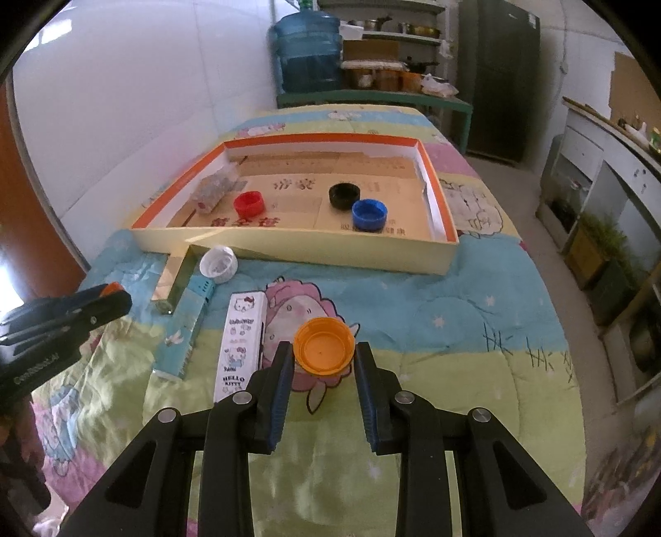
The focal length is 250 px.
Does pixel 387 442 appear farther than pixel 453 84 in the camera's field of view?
No

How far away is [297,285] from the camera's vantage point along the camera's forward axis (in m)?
0.177

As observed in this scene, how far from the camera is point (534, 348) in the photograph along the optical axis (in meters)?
0.132

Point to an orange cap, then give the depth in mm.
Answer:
(324, 351), 121 mm

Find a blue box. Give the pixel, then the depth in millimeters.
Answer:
(186,326), 154 millimeters

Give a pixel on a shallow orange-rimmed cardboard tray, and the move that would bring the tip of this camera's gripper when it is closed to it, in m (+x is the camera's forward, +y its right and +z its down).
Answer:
[330, 252], offset (0.052, 0.002, -0.058)

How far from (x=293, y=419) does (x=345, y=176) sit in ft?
0.809

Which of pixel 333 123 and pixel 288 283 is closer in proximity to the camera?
pixel 288 283

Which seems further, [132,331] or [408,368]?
[132,331]

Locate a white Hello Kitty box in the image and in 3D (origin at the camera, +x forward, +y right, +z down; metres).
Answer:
(242, 343), at (0.143, -0.050, 0.036)

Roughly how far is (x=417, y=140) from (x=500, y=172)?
179.0 centimetres

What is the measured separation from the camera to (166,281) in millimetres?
173

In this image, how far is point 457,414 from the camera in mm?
69

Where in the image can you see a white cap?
(218, 263)

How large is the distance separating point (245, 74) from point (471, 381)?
881mm

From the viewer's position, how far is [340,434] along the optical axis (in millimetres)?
116

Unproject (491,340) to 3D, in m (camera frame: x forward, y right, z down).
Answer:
(0.142, 0.111, 0.039)

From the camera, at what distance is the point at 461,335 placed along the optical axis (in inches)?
5.81

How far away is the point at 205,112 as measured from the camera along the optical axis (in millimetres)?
431

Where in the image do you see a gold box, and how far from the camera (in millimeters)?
(178,284), 176 millimeters

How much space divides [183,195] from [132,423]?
26.6 centimetres

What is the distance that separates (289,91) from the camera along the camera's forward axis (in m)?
0.846

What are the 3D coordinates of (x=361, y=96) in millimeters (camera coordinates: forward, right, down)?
(801, 140, -732)
